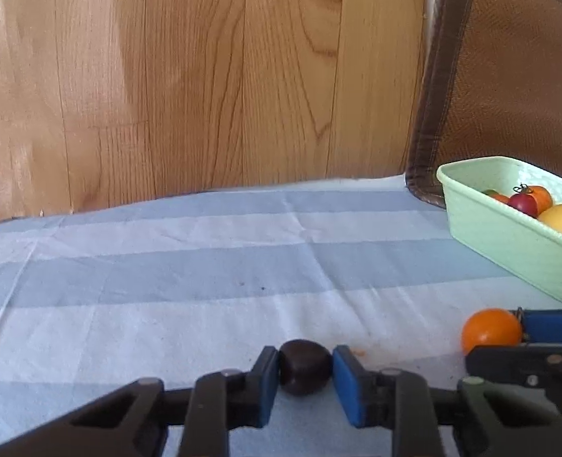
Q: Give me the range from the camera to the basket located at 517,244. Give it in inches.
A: 9.1 in.
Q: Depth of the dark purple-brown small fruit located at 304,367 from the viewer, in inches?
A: 5.6 in.
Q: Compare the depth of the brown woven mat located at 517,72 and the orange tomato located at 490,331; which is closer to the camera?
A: The orange tomato.
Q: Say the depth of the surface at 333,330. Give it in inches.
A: 7.6 in.
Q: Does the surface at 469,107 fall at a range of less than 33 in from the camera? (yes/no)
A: Yes.
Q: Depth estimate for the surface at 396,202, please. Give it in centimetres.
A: 36.0 cm.
